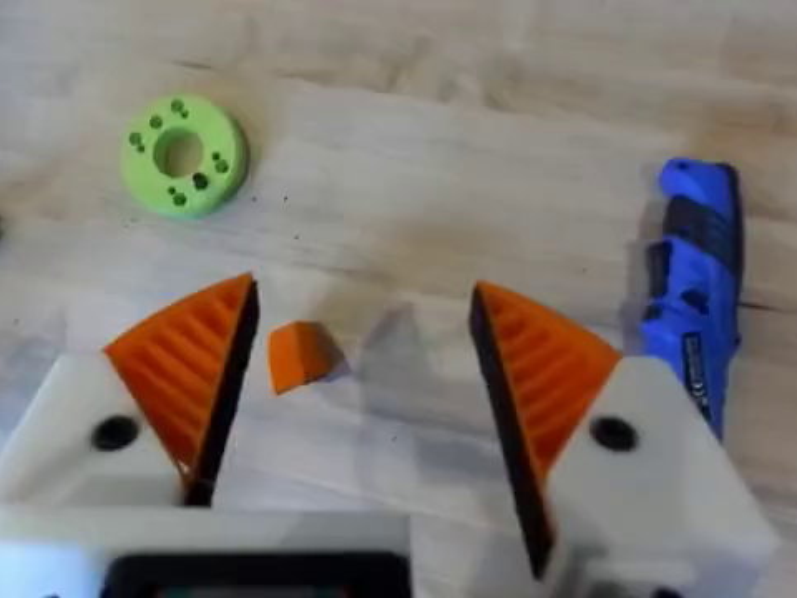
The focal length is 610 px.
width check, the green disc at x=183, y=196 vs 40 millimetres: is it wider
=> yes
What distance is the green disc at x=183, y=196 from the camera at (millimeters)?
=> 441 millimetres
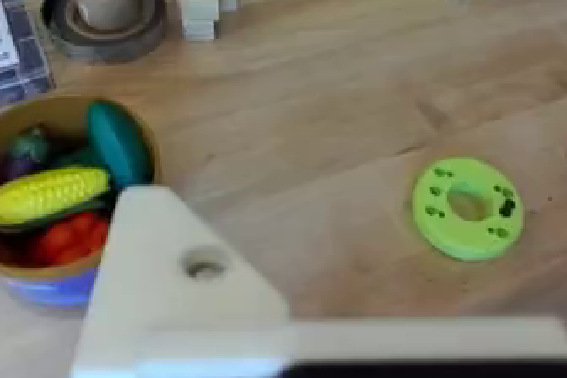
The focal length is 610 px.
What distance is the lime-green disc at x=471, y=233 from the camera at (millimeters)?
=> 492 millimetres
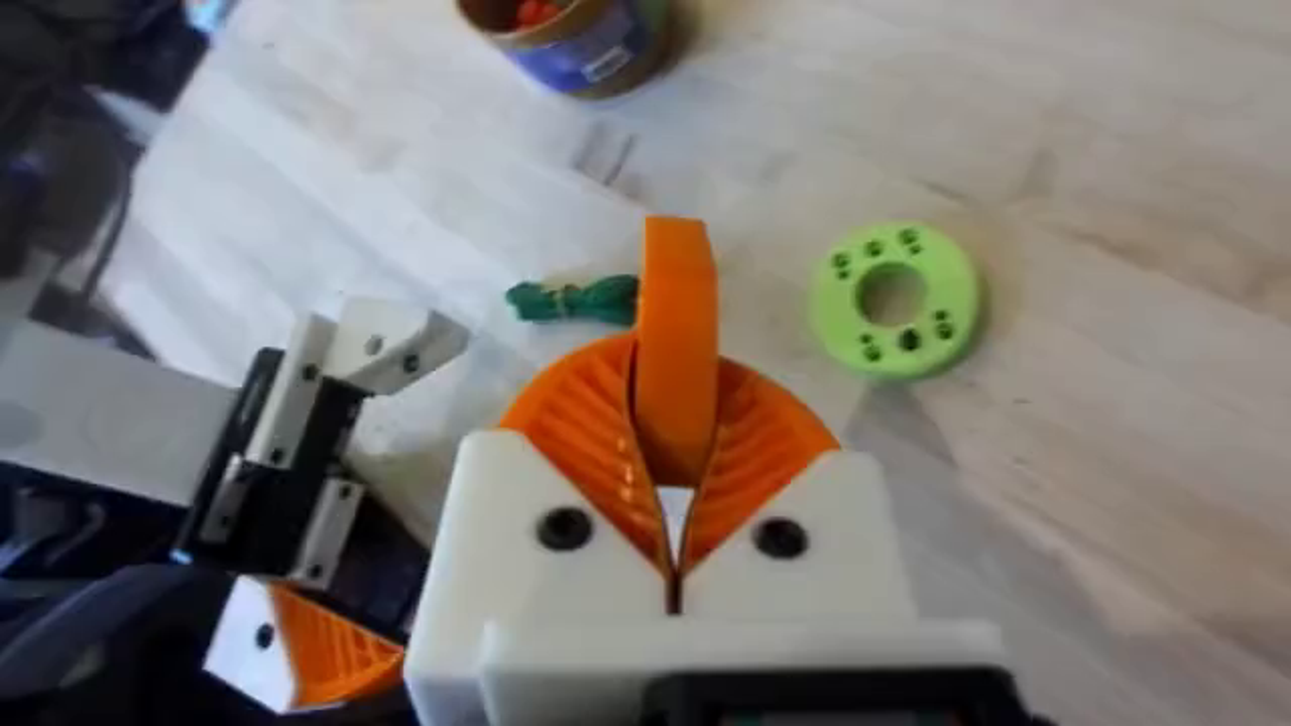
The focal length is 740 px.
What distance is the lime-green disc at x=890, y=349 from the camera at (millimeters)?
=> 400 millimetres
